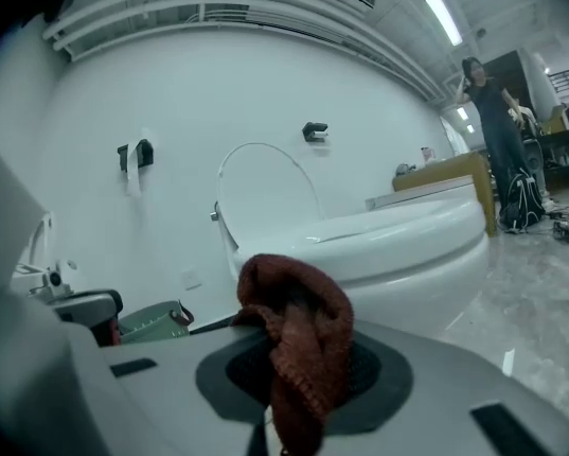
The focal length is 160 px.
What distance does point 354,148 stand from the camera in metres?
1.214

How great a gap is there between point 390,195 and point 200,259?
1124mm

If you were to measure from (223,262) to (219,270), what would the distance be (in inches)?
1.87

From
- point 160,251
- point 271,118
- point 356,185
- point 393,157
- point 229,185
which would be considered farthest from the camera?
point 393,157

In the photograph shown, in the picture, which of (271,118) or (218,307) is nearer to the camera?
(218,307)

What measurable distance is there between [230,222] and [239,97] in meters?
0.997

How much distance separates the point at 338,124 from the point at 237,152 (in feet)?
3.440

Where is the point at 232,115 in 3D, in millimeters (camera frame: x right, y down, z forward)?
(-347, -722, 907)

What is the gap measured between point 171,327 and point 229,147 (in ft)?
2.996

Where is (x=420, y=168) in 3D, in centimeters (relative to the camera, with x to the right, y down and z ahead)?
(119.8, -56.1, 109.8)

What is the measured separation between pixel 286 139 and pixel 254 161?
55.0cm

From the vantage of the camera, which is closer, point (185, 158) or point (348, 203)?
point (185, 158)

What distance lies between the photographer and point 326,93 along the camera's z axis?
1198mm

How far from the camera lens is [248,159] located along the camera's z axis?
0.594 m

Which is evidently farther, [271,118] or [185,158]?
[271,118]

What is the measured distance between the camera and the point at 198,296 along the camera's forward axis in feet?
2.483

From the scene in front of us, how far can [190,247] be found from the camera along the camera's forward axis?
2.536ft

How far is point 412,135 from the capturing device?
1.703 m

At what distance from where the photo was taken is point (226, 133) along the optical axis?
887 mm

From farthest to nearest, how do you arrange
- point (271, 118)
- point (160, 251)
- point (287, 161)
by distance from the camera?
point (271, 118), point (160, 251), point (287, 161)

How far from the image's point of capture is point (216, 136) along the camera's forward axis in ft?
2.847

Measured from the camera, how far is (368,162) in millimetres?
1255

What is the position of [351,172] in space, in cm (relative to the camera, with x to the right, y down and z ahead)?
(52.2, -45.0, 116.9)
